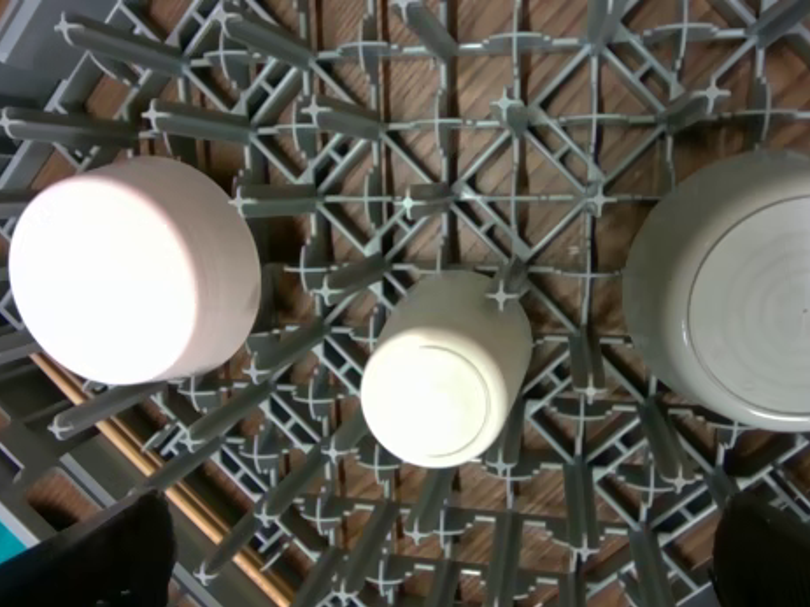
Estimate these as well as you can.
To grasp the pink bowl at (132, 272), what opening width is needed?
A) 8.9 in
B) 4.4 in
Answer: B
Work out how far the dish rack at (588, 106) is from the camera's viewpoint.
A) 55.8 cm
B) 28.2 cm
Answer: B
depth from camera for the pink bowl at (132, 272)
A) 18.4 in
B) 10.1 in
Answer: B
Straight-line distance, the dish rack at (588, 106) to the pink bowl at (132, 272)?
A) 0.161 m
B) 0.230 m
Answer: B
